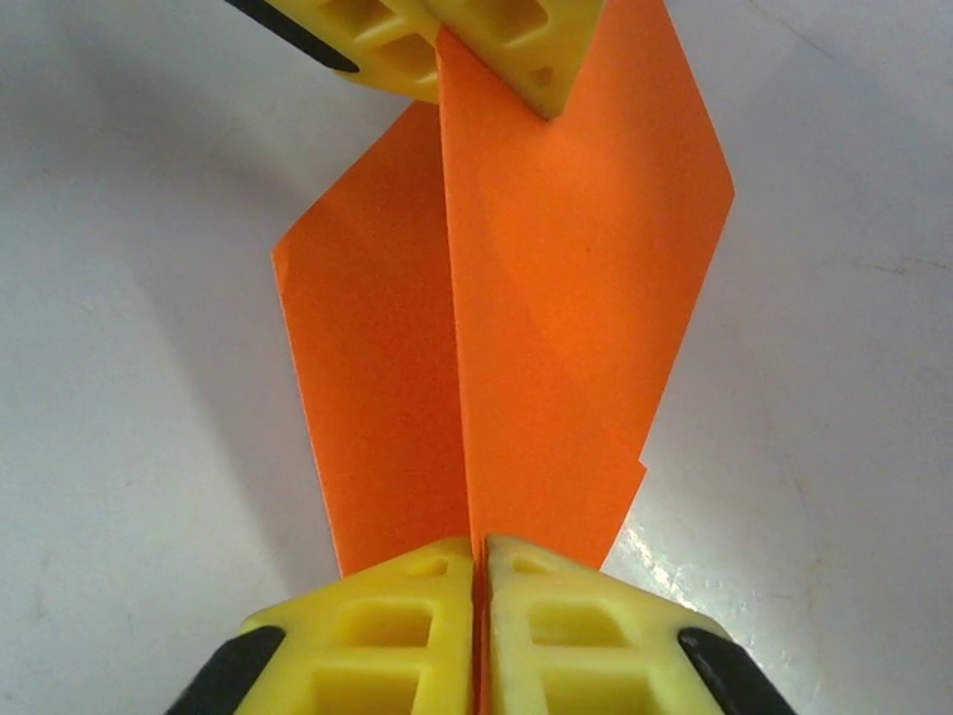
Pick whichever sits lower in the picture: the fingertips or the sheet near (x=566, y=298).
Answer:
the fingertips
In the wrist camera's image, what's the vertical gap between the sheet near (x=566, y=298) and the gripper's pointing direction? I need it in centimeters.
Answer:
up 2.6cm
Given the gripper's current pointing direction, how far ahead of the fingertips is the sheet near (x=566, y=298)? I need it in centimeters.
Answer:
about 5.3cm
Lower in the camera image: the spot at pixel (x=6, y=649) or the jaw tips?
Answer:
the spot at pixel (x=6, y=649)
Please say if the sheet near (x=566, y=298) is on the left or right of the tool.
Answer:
right
